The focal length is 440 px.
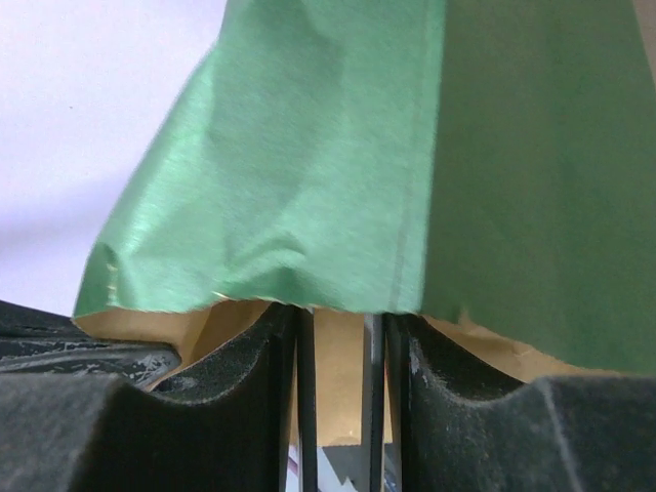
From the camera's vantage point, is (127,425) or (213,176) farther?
(213,176)

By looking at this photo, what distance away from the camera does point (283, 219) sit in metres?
0.098

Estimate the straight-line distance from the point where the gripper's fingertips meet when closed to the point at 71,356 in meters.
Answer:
0.113

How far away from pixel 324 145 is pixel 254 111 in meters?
0.019

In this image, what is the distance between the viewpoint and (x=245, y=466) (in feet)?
0.213

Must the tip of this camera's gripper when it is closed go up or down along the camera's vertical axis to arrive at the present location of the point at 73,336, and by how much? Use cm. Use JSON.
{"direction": "down", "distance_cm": 1.9}

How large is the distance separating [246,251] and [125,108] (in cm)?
51.7

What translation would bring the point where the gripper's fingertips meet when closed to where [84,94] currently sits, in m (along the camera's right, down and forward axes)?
(-0.279, -0.188, 0.359)

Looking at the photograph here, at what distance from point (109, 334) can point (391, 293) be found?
14.3 centimetres

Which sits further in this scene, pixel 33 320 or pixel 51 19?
pixel 51 19

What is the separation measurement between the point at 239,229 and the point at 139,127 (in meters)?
0.520

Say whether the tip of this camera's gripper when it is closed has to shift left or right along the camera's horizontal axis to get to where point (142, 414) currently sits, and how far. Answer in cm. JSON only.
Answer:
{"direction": "left", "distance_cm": 2.2}

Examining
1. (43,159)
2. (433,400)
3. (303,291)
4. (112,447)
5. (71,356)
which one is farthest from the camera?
(43,159)

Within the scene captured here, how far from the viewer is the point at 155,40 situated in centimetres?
50.8

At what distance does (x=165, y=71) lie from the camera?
0.530m

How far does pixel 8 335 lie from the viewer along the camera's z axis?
175mm

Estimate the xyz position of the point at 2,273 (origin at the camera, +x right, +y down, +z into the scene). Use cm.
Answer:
(-41.8, 3.5, 58.0)

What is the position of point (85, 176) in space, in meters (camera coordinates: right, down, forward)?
(-0.300, -0.086, 0.559)

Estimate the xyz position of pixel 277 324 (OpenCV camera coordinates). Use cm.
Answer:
(-1.2, 1.9, 10.9)

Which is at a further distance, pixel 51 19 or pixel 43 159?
pixel 43 159

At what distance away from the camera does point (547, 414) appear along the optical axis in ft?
0.109

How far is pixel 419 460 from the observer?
0.071 metres

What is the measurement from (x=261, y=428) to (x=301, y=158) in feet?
0.189

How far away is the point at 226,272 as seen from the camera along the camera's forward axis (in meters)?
0.098

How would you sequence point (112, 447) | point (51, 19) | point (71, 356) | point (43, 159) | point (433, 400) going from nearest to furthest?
point (112, 447), point (433, 400), point (71, 356), point (51, 19), point (43, 159)

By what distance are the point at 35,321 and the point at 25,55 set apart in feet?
1.339

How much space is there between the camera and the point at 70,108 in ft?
1.671
